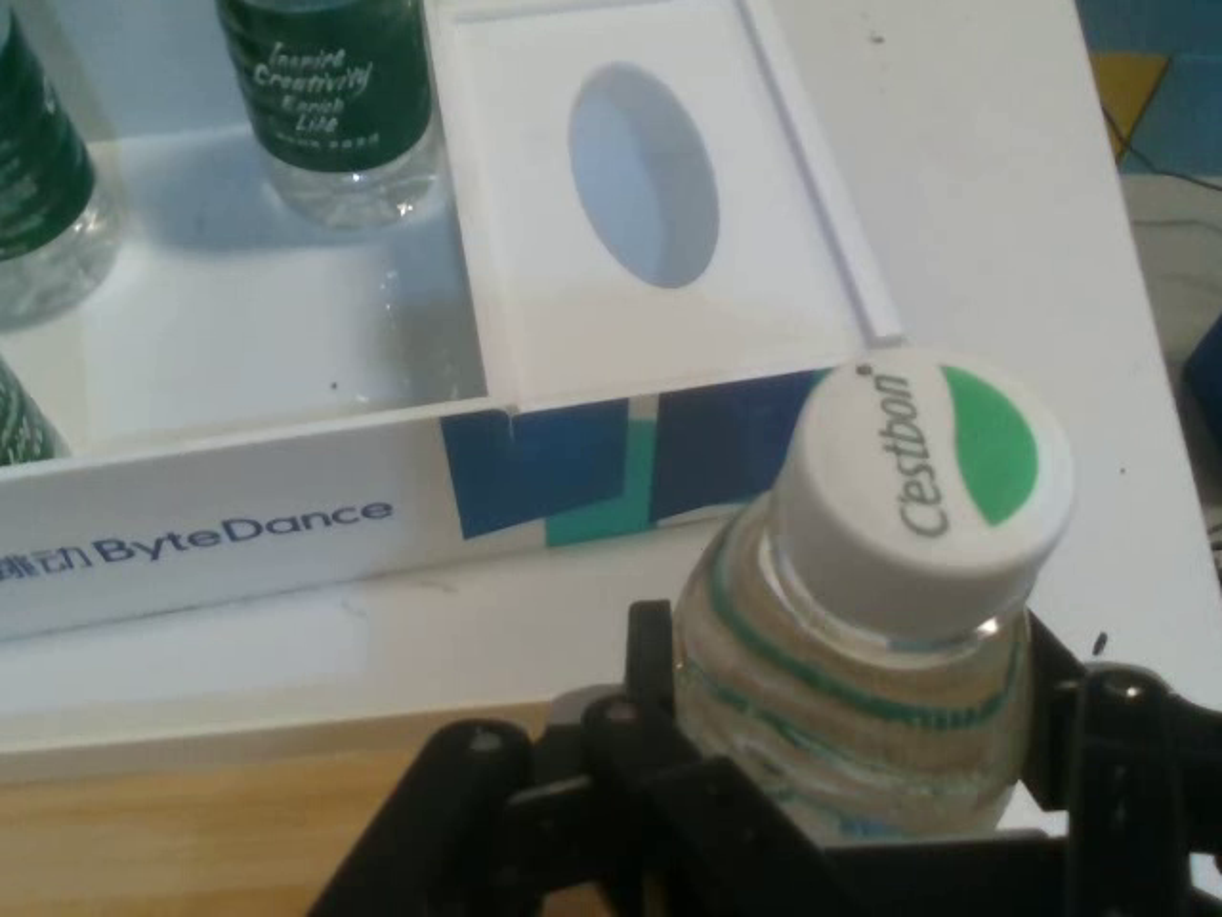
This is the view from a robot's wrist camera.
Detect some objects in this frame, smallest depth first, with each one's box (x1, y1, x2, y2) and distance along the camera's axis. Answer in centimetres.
- green label water bottle: [0, 361, 63, 466]; 30.0 cm
- white storage box: [0, 0, 899, 636]; 30.2 cm

